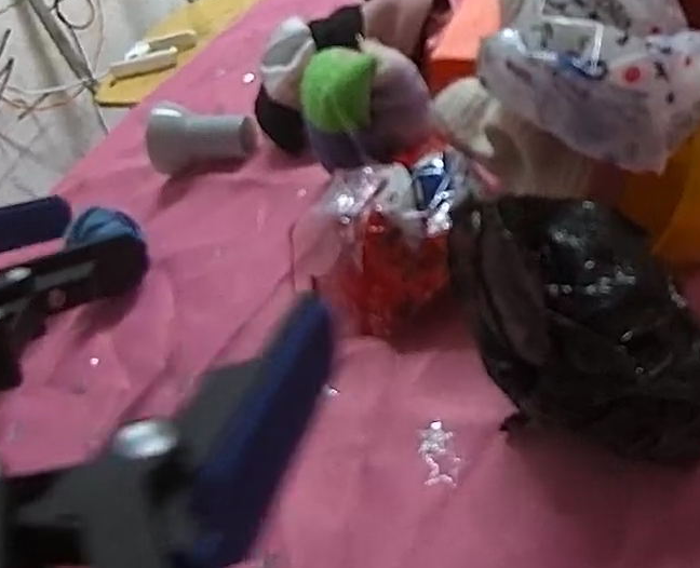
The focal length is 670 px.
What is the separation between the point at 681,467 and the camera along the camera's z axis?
13.3 cm

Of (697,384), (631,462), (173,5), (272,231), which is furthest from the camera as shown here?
(173,5)

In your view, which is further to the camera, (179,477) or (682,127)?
(682,127)

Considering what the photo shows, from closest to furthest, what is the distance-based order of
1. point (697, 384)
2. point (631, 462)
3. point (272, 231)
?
point (697, 384), point (631, 462), point (272, 231)

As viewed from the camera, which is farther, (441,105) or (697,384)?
(441,105)

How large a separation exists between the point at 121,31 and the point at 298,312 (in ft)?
4.10

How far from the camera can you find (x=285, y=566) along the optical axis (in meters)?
0.16

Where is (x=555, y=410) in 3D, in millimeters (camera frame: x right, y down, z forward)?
(42, 28, 137)

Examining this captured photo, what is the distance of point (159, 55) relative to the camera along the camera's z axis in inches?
39.08

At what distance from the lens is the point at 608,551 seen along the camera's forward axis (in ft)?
0.43

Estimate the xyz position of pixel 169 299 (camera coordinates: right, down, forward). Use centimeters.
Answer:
(-7.0, 0.8, 25.2)

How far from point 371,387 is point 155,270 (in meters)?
0.12

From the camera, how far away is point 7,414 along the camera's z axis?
0.825 ft

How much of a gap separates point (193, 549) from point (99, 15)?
1.26m

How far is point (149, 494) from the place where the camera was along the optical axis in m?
0.08

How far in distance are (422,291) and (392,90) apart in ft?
0.23

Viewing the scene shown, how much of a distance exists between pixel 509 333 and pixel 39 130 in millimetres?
1126

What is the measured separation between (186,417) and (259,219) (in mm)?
172

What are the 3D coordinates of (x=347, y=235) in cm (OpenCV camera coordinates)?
(-0.1, -1.4, 19.4)

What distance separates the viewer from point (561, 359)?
0.426 feet

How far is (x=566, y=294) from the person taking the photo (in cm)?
12.7

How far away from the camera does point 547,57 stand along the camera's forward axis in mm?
139

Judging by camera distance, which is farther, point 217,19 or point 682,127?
point 217,19
